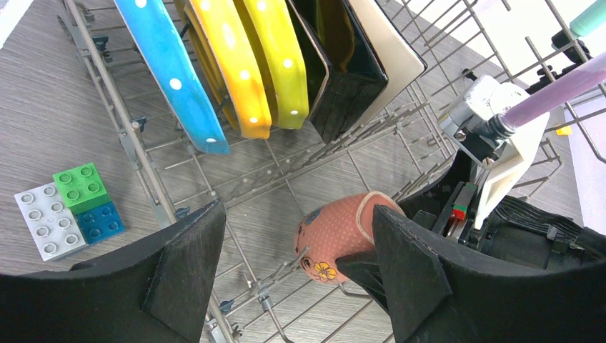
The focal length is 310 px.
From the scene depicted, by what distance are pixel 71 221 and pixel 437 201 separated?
1.049 feet

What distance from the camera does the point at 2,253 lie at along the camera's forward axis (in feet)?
0.91

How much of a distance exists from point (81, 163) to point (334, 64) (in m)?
0.28

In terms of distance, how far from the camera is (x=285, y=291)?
37.9 centimetres

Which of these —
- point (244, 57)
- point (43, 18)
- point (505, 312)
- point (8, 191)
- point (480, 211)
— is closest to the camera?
point (505, 312)

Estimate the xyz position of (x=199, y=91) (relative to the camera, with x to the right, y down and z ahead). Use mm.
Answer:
(-69, -54, 204)

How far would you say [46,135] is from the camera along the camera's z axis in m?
0.32

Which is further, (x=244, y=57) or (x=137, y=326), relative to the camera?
(x=244, y=57)

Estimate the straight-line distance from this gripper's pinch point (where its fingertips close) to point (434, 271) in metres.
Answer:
0.08

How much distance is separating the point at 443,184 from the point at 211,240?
7.46 inches

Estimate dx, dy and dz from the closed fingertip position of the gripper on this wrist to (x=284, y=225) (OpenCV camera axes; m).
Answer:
(-0.021, 0.051, 0.253)

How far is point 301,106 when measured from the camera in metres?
0.28

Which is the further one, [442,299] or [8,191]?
[8,191]

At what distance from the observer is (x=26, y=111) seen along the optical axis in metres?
0.31

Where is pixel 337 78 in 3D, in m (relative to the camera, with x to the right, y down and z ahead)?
(0.027, -0.073, 0.242)

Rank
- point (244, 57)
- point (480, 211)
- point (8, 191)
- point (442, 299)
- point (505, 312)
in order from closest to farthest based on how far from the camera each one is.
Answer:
1. point (505, 312)
2. point (442, 299)
3. point (480, 211)
4. point (244, 57)
5. point (8, 191)

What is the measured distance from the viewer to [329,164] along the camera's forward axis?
0.46m

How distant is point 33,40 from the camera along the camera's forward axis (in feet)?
1.10

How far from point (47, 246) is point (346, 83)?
0.29 meters

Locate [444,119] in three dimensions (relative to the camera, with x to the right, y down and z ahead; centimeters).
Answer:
(7.6, -2.8, 16.5)

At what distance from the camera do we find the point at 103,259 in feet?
0.27

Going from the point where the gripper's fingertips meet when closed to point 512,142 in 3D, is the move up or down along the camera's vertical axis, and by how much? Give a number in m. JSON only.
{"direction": "up", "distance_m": 0.033}

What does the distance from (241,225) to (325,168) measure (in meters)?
0.15

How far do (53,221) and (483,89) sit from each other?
0.34 m

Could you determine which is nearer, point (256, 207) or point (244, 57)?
point (244, 57)

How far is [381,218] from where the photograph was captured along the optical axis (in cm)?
13.3

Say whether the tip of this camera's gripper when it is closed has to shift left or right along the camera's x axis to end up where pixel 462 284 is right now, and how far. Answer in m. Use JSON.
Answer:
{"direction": "right", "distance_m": 0.038}
